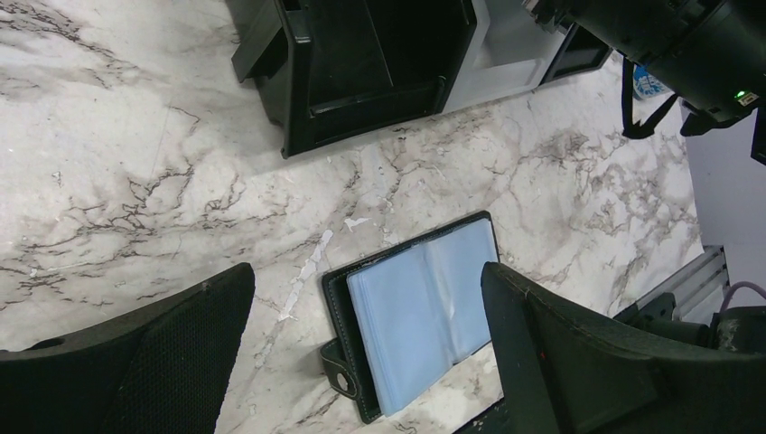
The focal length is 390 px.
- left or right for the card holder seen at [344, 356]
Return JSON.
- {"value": "left"}
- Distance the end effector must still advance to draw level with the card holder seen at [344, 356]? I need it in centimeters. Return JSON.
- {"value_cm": 1.2}
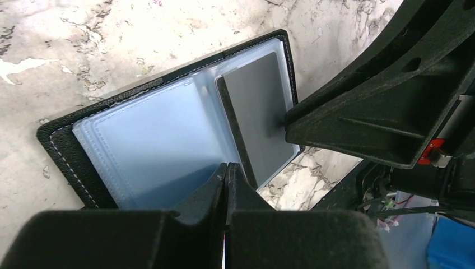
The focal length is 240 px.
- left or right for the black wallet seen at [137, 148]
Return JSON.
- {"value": "left"}
